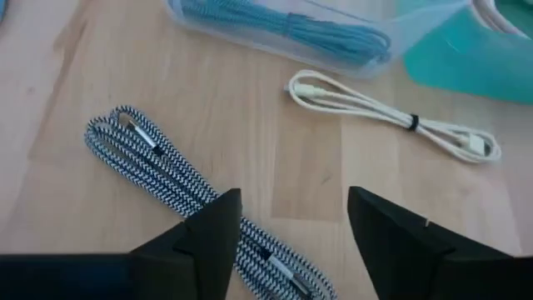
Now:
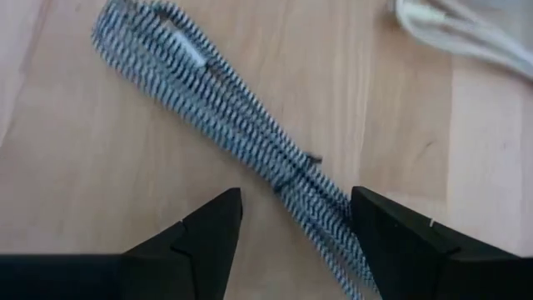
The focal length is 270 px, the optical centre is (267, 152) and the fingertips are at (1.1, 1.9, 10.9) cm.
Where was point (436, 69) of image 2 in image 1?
[327, 126]
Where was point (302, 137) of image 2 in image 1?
[228, 182]
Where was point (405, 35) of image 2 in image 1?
[300, 106]
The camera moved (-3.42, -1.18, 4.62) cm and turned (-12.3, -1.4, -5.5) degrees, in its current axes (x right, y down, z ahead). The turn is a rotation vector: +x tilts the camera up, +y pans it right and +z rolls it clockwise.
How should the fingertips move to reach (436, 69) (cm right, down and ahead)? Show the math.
Match in image 1: (327, 126)
Lens distortion: small
With the camera's turn undone = (327, 126) rotated by (12.3, 1.4, 5.5) degrees = (342, 72)
Shift in x = 342 − 436 = -94 px
Pixels from centre = 342 − 267 = 75 px
Depth = (focal length × move right − pixels from centre × move ahead) / shift = (270 × (-3.42) − 75 × 4.62) / (-94) = (-923.4 − 346.5) / (-94) = -1269.9 / (-94) = 13.5 cm
Right of the camera ≈ 8.6 cm
Down from the camera ≈ -4.2 cm
From the fingertips = (right, down, depth) − fingertips = (8.6, -4.2, 13.5) − (1.1, 1.9, 10.9) = (7.5, -6.1, 2.6) cm
Between the fingers? no
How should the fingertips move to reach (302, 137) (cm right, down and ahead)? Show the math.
Match in image 1: (228, 182)
Lens distortion: small
With the camera's turn undone = (228, 182) rotated by (12.3, 1.4, 5.5) degrees = (235, 120)
Shift in x = 235 − 302 = -67 px
Pixels from centre = 235 − 267 = -32 px
Depth = (focal length × move right − pixels from centre × move ahead) / shift = (270 × (-3.42) − (-32) × 4.62) / (-67) = (-923.4 − (-147.84)) / (-67) = -775.56 / (-67) = 11.6 cm
Right of the camera = (x − centre x) × depth / focal length = (302 − 267) × 11.6 / 270 = 1.5 cm
Down from the camera = (y − centre y) × depth / focal length = (137 − 152) × 11.6 / 270 = -0.6 cm
From the fingertips = (right, down, depth) − fingertips = (1.5, -0.6, 11.6) − (1.1, 1.9, 10.9) = (0.4, -2.5, 0.7) cm
Between the fingers? no
